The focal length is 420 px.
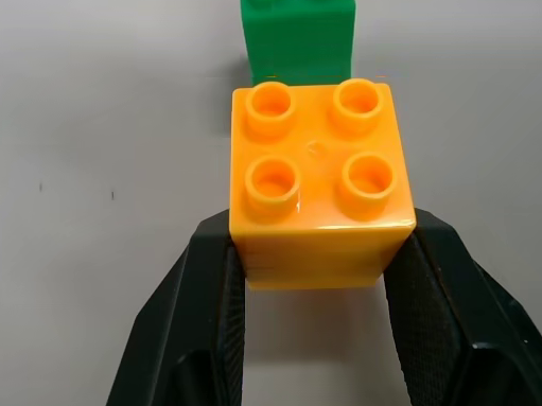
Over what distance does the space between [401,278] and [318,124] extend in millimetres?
34

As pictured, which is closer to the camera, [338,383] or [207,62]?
[338,383]

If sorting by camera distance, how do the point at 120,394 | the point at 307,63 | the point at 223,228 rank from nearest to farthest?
1. the point at 120,394
2. the point at 223,228
3. the point at 307,63

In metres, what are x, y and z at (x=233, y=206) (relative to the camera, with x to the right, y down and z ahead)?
(-0.007, 0.001, 0.078)

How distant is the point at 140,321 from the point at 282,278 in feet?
0.115

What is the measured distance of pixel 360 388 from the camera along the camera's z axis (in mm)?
90

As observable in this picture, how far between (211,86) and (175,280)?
101 mm

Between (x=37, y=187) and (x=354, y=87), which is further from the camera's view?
(x=37, y=187)

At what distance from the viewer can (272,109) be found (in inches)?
3.47

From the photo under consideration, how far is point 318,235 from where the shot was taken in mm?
75

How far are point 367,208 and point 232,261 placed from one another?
2.5 cm

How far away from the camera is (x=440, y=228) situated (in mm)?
76

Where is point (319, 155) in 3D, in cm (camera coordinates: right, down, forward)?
(0.9, -0.9, 8.1)

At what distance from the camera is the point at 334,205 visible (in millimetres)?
75

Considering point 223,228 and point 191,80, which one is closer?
point 223,228

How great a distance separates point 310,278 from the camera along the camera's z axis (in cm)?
9.1

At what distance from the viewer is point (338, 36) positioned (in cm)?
12.1

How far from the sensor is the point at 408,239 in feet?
0.252

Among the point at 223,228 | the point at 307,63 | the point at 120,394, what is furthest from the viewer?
the point at 307,63

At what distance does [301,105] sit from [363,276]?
0.129 feet

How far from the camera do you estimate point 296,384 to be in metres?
0.092

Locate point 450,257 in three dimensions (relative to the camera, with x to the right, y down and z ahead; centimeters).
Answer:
(3.0, 0.9, 7.0)
